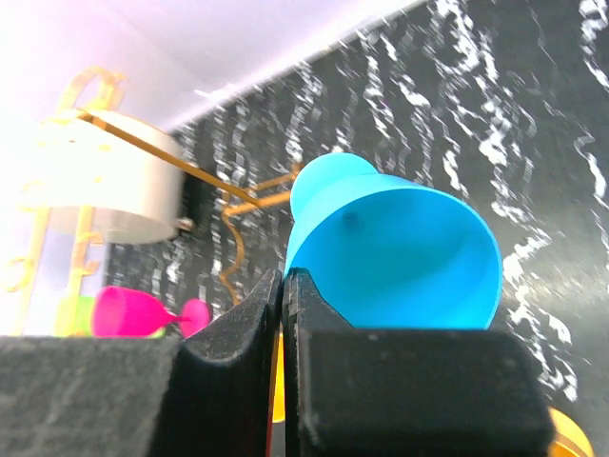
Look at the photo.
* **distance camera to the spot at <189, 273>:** 71.7 centimeters.
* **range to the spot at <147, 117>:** 87.8 centimeters.
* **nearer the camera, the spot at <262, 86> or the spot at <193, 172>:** The spot at <193, 172>.
